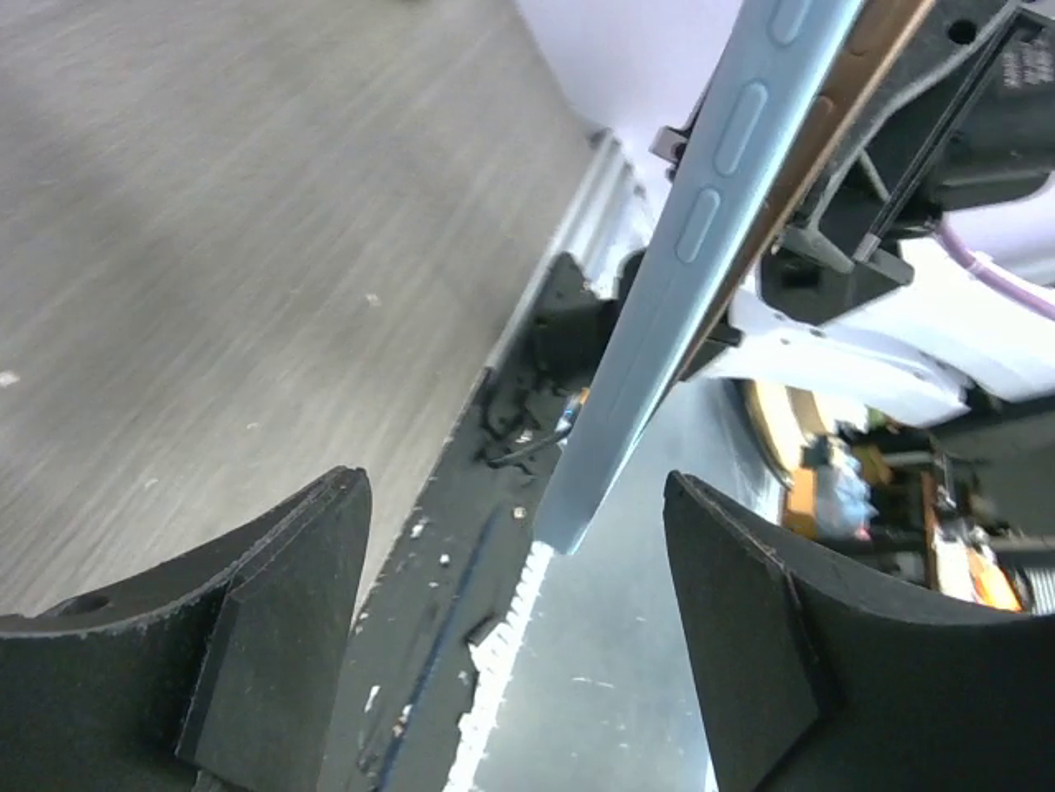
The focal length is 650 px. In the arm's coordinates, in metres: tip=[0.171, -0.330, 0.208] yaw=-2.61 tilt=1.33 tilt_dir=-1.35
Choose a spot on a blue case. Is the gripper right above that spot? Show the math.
Blue case: at (785, 42)
Where the gripper would land: (514, 478)
Error right in the picture ≈ -0.046 m (as if seen from straight overhead; perspective puts the point's pixel right of the landing spot)
Error up in the picture ≈ 0.039 m
Picture right, in the arm's axes = (cos(yaw), sin(yaw)) = (cos(-2.61), sin(-2.61)) = (-0.862, -0.507)
Picture up, in the arm's axes = (-sin(yaw), cos(yaw)) = (0.507, -0.862)
Move = error right × picture right + error up × picture up = -0.046 × (-0.862, -0.507) + 0.039 × (0.507, -0.862) = (0.059, -0.010) m
Target = tip + move = (0.171, -0.330) + (0.059, -0.010) = (0.230, -0.340) m
Length of the move = √(0.059² + (-0.010)²) = 0.060 m
Lined up (within 0.02 m)? 0.060 ≥ 0.02, so no
